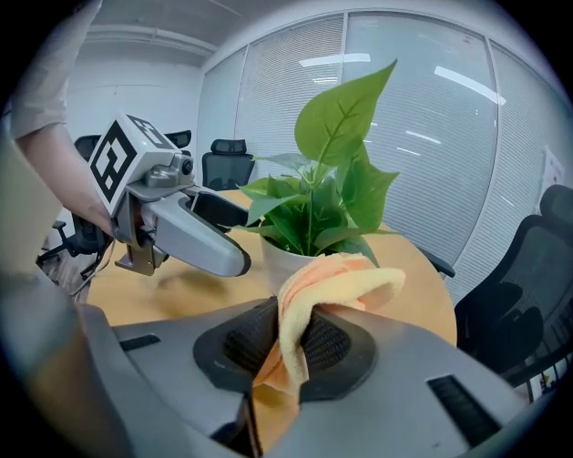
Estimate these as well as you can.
Give me the difference in range between pixel (255, 173) and pixel (267, 123), the first being farther. Use inches. Spell it out.
Answer:
nine inches
I wonder if pixel (268, 142) is further away from the camera than pixel (222, 320).
Answer:
yes
What's the camera depth reading for pixel (242, 212)? Use inches. Spell it out.
Answer:
seven inches
Would you say pixel (410, 206) lies more than 60 inches from where the camera is?
Answer:
no
What depth does the camera see pixel (215, 128) at? Use inches. Spell it out.
Answer:
fifty-seven inches
